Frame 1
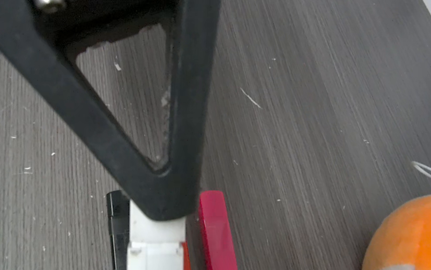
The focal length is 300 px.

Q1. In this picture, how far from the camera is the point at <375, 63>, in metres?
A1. 0.380

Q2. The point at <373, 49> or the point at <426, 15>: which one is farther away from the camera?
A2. point at <426, 15>

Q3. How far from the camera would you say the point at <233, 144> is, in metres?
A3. 0.243

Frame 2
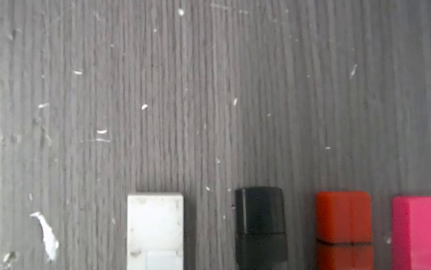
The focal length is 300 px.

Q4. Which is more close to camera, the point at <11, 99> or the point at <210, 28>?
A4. point at <11, 99>

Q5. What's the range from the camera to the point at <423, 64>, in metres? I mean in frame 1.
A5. 0.427

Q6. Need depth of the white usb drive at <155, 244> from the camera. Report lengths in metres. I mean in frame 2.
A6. 0.090

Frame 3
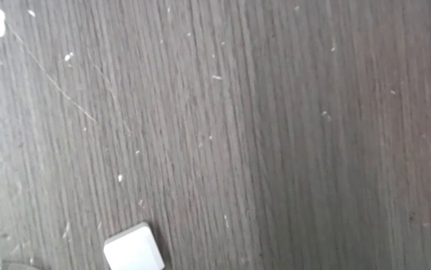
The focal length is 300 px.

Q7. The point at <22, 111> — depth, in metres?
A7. 0.094

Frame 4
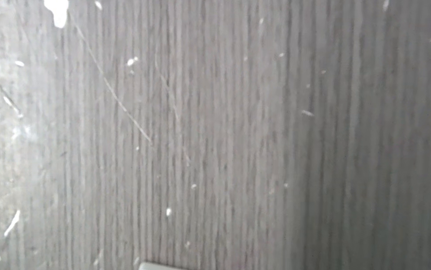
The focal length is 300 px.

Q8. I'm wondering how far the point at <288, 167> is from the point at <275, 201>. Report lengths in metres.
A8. 0.010

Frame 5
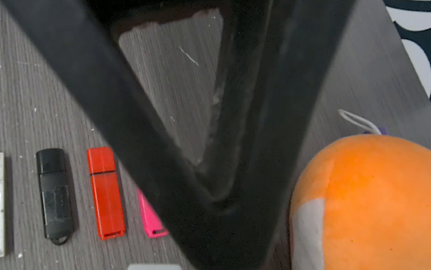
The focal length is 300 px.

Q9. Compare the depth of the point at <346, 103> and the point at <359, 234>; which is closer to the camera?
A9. point at <359, 234>

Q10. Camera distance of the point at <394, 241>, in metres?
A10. 0.177

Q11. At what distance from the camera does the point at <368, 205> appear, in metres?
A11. 0.183

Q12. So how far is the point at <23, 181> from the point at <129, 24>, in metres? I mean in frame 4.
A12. 0.056

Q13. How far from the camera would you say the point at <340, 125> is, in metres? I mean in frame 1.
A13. 0.309

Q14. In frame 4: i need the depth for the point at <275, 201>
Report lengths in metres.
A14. 0.097

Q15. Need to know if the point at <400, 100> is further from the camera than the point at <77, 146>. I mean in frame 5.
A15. yes

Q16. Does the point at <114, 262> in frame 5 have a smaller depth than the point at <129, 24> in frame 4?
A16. no

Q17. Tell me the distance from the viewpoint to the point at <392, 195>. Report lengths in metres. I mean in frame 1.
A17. 0.302

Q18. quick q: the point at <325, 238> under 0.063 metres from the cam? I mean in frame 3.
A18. no

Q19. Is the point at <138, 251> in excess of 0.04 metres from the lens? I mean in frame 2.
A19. yes

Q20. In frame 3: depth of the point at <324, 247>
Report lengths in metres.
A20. 0.132

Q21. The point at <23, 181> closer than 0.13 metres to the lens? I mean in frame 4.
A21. yes

